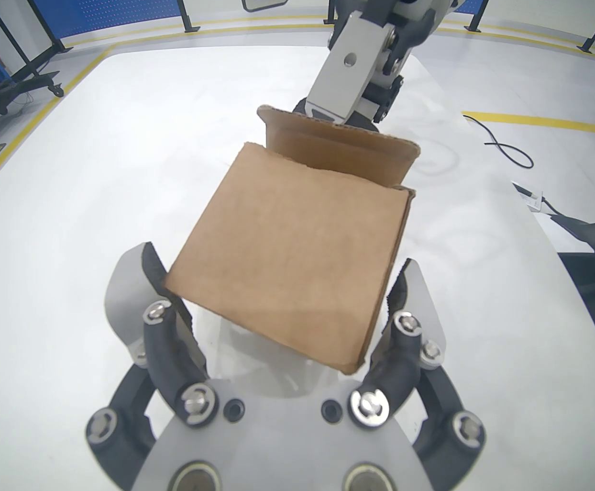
How far does the camera sit from point (517, 223) in millimetres? Point (517, 223) appears at a camera distance of 218 mm.
I need the actual distance from point (532, 172) to the carton located at (299, 222), not the on-screen one. (in millimetres) As the crow flies, point (532, 172) to the carton located at (299, 222) is 1605 mm.
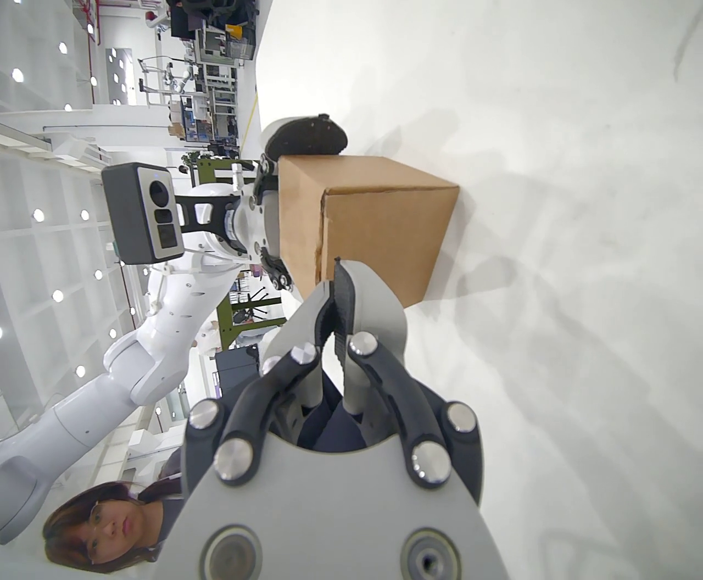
How far does the camera sit from the carton located at (385, 219) in millimetres? The carton located at (385, 219) appears at a camera distance of 133 mm.
I need the actual distance from point (457, 200) to the carton located at (385, 219), not the on-screen one. (in millimetres) As the crow flies, point (457, 200) to the carton located at (385, 219) is 46 mm.
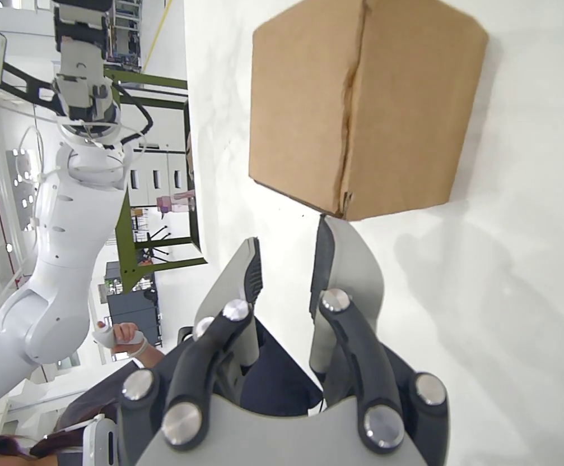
How far does the camera sit from the carton located at (360, 106) in millimetres? The carton located at (360, 106) appears at a camera distance of 93 mm.
I need the actual distance from point (550, 167) to the carton located at (360, 106), not the on-screen one. (in millimetres) As the crow flies, point (550, 167) to the carton located at (360, 106) is 87 mm.
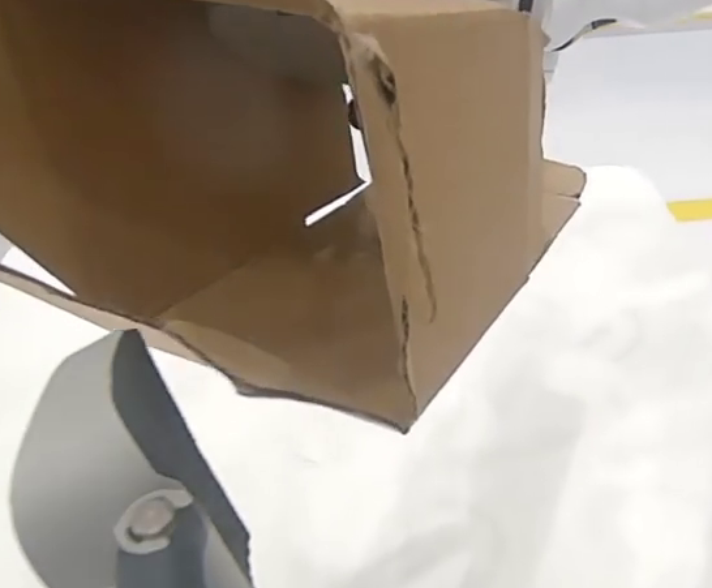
How far does the camera sit from the carton located at (228, 171) in millimetres? The carton located at (228, 171) appears at a camera distance of 196 mm.
I need the actual distance from point (429, 34) to the carton located at (228, 171), not the on-screen one. (in millimetres) As the crow flies, point (429, 34) to the carton located at (228, 171) is 92 mm.
